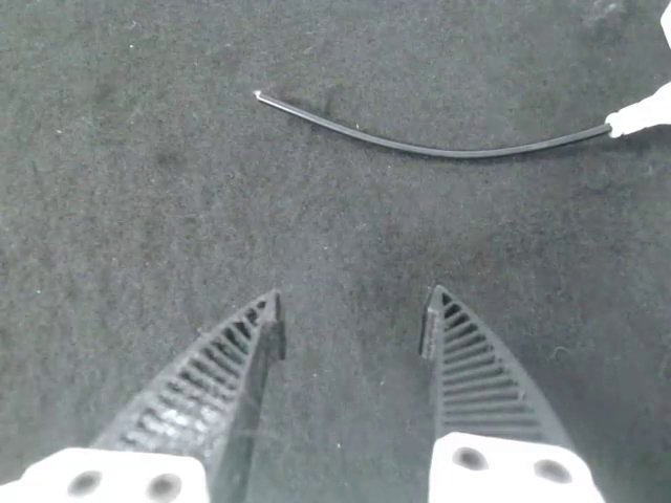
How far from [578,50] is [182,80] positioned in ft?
0.52

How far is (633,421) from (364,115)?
138 mm

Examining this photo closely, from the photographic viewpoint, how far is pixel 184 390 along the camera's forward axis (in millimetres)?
93

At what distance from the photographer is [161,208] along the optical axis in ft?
0.61

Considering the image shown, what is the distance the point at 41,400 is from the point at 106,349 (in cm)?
3.0

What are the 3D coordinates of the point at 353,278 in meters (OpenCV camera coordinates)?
(0.009, 0.012, 0.170)

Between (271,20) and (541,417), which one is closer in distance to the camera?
(541,417)

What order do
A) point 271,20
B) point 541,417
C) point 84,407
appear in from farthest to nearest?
point 271,20 > point 84,407 > point 541,417

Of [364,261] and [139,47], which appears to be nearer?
[364,261]

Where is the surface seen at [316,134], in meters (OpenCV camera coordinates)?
(-0.005, -0.043, 0.186)

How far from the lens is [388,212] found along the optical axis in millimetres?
174

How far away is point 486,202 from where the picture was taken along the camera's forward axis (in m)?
0.17

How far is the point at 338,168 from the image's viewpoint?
181 millimetres

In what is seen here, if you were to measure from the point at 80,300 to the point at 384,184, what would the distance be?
123 millimetres

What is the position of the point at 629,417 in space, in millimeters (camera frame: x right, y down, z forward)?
(93, 54, 147)

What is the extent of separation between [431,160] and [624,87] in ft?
0.25

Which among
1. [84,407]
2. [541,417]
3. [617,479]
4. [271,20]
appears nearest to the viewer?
[541,417]

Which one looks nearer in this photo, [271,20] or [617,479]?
[617,479]

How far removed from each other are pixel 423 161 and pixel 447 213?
0.86 inches

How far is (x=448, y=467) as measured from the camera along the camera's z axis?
2.92 inches

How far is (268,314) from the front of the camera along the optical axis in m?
0.12

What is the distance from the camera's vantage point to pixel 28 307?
184mm

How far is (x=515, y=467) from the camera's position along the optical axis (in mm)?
75
